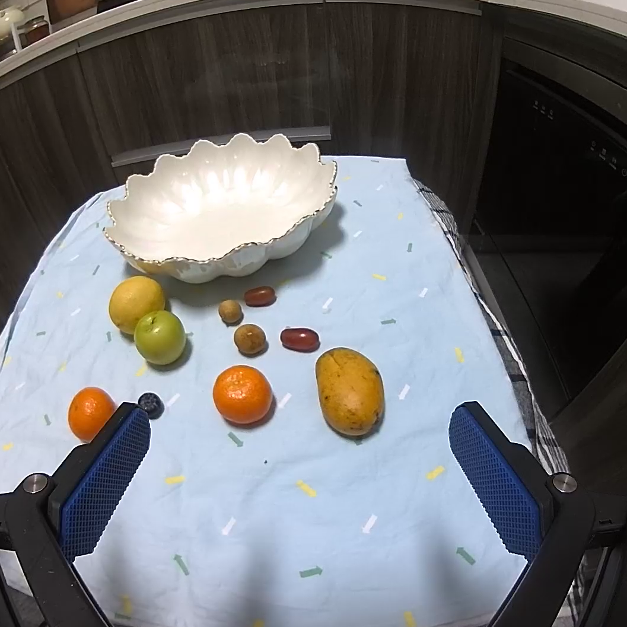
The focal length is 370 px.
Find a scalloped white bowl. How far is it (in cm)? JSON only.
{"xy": [212, 212], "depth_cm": 47.8}
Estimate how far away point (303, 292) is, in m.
0.369
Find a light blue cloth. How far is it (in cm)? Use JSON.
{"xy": [387, 514], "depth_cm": 21.3}
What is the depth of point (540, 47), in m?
0.453
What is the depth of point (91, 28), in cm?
55.2
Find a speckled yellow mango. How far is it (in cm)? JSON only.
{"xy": [347, 378], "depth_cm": 25.9}
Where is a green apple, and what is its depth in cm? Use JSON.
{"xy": [160, 333], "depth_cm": 29.6}
